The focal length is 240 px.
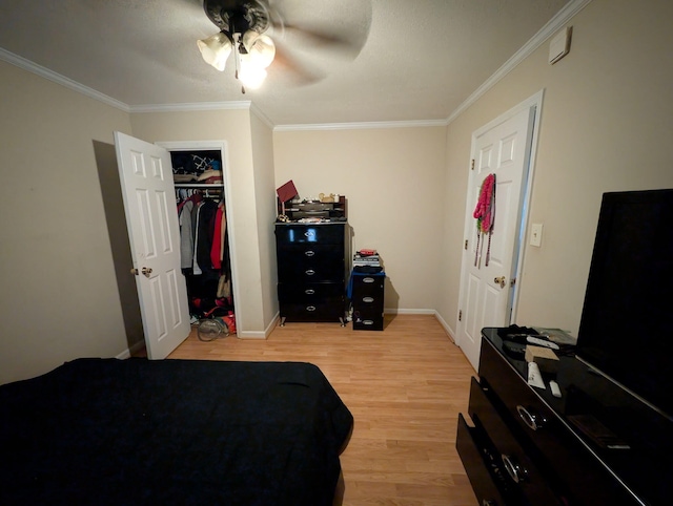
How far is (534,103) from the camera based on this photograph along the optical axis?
4.59 ft

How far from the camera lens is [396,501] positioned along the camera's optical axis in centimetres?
119

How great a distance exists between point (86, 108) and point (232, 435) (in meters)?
2.71

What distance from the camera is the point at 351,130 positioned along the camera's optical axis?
2.88 meters

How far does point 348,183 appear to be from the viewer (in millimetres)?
3020

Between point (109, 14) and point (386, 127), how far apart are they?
7.89 feet

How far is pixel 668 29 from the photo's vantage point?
2.66ft

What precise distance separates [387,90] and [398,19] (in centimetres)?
82

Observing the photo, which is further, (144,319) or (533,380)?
(144,319)

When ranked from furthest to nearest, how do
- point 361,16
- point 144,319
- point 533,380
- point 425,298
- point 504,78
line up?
1. point 425,298
2. point 144,319
3. point 504,78
4. point 361,16
5. point 533,380

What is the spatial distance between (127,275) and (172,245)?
49cm

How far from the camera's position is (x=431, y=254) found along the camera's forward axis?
10.1ft

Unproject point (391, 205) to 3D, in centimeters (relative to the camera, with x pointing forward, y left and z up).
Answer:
(302, -70, 61)

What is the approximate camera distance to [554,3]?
1.15 metres

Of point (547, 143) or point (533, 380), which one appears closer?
point (533, 380)

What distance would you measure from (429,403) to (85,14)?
10.1 feet

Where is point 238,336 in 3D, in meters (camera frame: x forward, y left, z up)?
(2.67, 1.10, -0.94)

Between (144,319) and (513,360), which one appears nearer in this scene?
(513,360)

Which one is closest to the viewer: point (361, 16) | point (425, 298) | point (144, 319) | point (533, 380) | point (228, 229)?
point (533, 380)

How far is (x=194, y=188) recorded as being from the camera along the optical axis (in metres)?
2.77

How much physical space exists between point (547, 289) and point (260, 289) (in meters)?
2.37

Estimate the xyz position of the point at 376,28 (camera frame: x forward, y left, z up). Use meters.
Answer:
(1.30, -0.22, 1.23)

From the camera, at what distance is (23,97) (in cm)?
158
